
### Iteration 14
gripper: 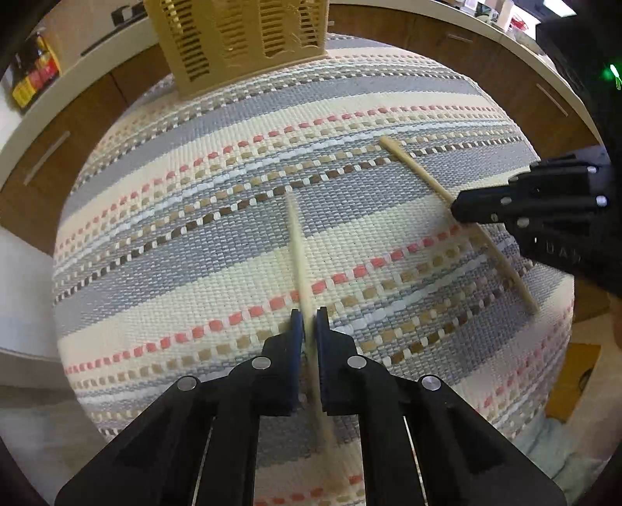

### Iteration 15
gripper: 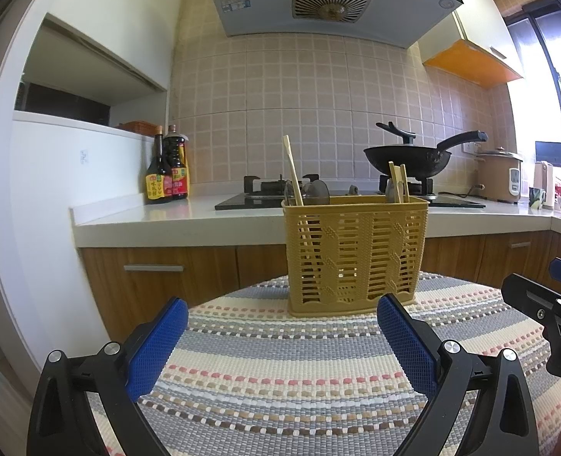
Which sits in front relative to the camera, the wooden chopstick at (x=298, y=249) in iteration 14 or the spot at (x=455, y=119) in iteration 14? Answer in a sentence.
The wooden chopstick at (x=298, y=249) in iteration 14 is closer.

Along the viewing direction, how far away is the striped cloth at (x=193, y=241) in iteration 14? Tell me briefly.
About 144 mm from the camera.

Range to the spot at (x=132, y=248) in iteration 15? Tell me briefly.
Maybe 409 mm.

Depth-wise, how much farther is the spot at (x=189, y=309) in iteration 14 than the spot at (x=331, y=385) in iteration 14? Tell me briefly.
Something like 59 mm.

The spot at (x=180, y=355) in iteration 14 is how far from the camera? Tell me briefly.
Roughly 121 mm.

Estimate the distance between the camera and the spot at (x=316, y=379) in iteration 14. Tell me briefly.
Depth: 118 mm.

